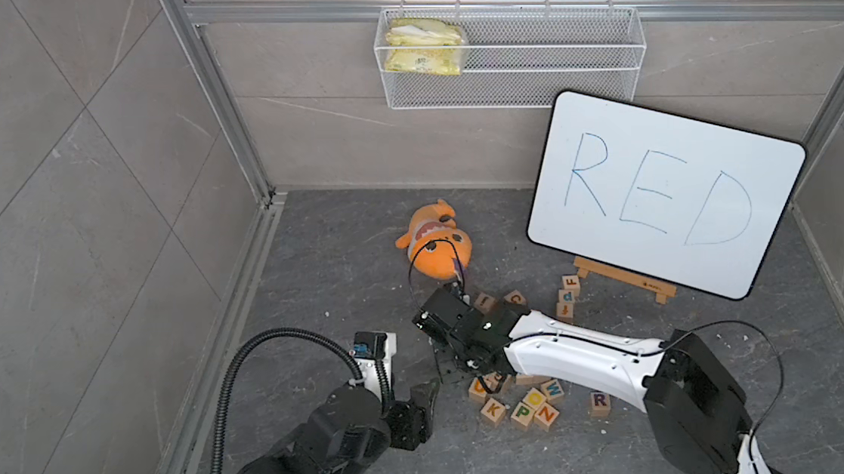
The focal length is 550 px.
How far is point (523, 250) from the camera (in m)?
1.119
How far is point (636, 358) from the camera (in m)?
0.556
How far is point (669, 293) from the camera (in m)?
1.009
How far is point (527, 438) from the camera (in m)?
0.880
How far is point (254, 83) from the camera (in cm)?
107.3
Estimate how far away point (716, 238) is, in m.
0.949
